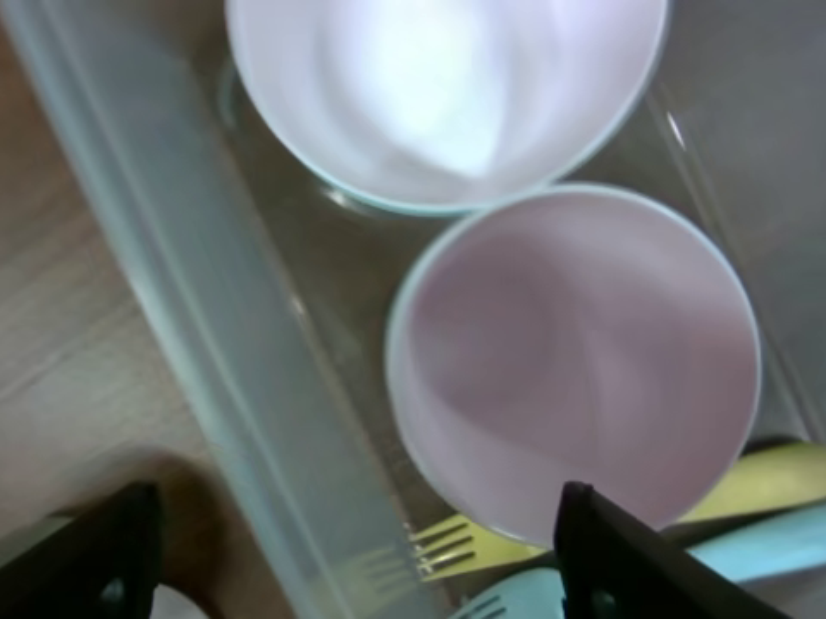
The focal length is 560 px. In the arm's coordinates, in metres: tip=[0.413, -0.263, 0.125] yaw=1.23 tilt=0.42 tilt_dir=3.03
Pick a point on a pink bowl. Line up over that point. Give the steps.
Pink bowl: at (573, 351)
Where the gripper would land: (393, 380)
Offset right in the image ≈ 0.067 m
Offset up in the image ≈ 0.013 m
Image right, in the arm's axes = (cos(yaw), sin(yaw)) = (cos(1.23), sin(1.23)) = (0.334, 0.942)
Image up, in the arm's axes = (-sin(yaw), cos(yaw)) = (-0.942, 0.334)
Move = offset right * image right + offset up * image up = 0.067 * (0.334, 0.942) + 0.013 * (-0.942, 0.334) = (0.010, 0.067) m
Goal = tip + move = (0.413, -0.263) + (0.010, 0.067) = (0.423, -0.196) m
Length of the move = sqrt(0.010^2 + 0.067^2) = 0.068 m
Lined up before the move (within 0.02 m)? 0.068 >= 0.02, so no
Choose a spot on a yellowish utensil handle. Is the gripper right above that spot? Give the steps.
Yellowish utensil handle: at (780, 478)
Where the gripper would land: (393, 380)
Offset right in the image ≈ 0.145 m
Offset up in the image ≈ -0.033 m
Image right, in the arm's axes = (cos(yaw), sin(yaw)) = (cos(1.23), sin(1.23)) = (0.334, 0.942)
Image up, in the arm's axes = (-sin(yaw), cos(yaw)) = (-0.942, 0.334)
Move = offset right * image right + offset up * image up = 0.145 * (0.334, 0.942) + (-0.033) * (-0.942, 0.334) = (0.080, 0.126) m
Goal = tip + move = (0.413, -0.263) + (0.080, 0.126) = (0.493, -0.137) m
Length of the move = sqrt(0.080^2 + 0.126^2) = 0.149 m
Lined up (within 0.02 m)? 0.149 >= 0.02, so no
